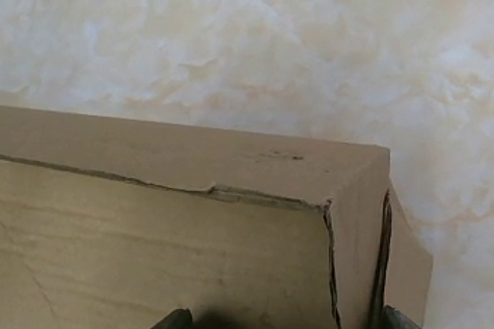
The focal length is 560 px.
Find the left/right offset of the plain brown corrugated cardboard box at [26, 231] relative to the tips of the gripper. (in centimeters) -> left 7.5
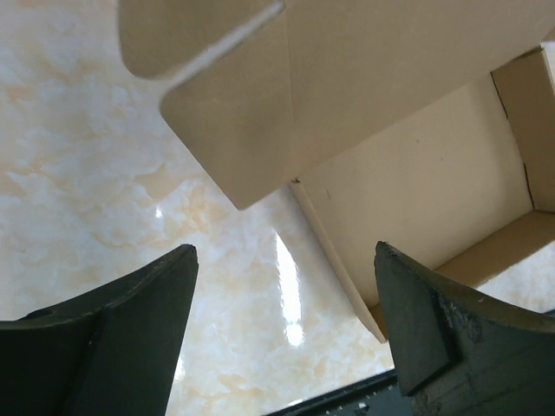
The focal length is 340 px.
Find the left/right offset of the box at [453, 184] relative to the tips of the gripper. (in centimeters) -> right 19.2
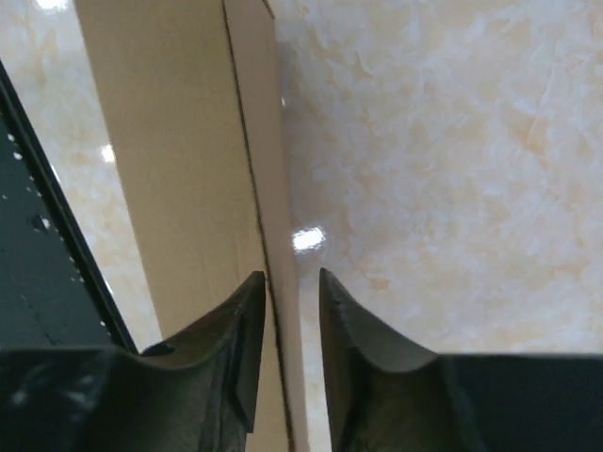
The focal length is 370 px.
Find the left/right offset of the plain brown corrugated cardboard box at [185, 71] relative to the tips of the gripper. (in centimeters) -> left 4.2
